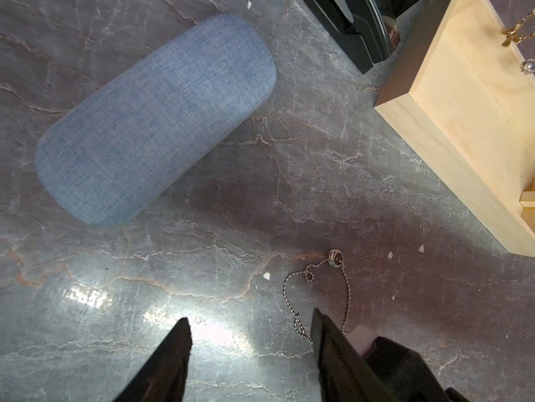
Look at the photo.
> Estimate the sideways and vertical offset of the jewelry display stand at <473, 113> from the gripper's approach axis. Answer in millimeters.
right 277; up 50
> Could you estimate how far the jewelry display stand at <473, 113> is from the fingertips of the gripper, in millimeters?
367
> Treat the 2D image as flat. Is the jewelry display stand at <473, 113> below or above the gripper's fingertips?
above
